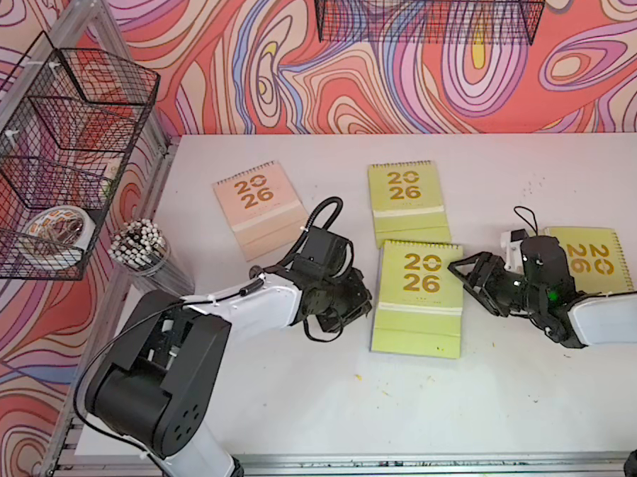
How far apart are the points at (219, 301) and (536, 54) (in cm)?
85.0
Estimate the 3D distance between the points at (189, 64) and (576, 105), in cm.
86.6
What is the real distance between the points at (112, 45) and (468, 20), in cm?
71.2
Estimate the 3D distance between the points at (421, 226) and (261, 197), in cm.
34.3
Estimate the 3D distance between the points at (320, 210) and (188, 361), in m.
0.341
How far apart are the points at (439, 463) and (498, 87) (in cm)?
76.4
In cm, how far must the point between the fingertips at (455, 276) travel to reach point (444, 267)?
2.7
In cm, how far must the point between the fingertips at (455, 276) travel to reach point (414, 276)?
7.6
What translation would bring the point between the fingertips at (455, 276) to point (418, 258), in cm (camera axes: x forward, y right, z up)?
2.4, -6.7, 2.9
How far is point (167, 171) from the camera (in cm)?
118.4
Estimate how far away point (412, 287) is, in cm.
93.3
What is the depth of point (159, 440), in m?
0.449
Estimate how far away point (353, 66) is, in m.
1.122
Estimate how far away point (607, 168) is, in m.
1.188
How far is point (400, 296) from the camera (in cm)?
92.2
